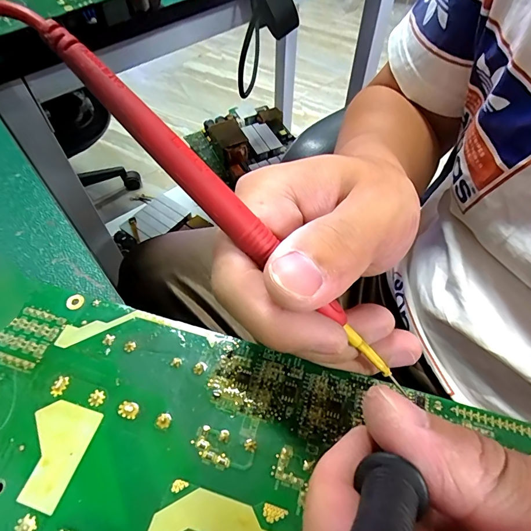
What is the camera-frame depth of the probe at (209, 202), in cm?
11.3
